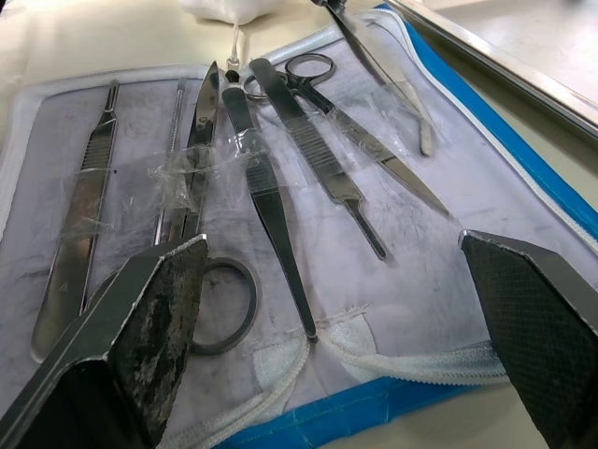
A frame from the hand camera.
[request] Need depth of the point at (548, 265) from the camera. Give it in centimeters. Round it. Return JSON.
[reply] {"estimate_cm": 7}
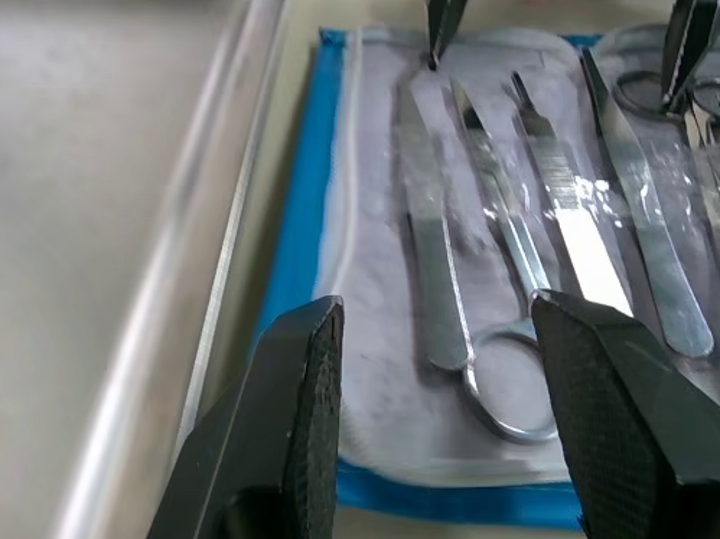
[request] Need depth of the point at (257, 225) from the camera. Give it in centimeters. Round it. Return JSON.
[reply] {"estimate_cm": 16}
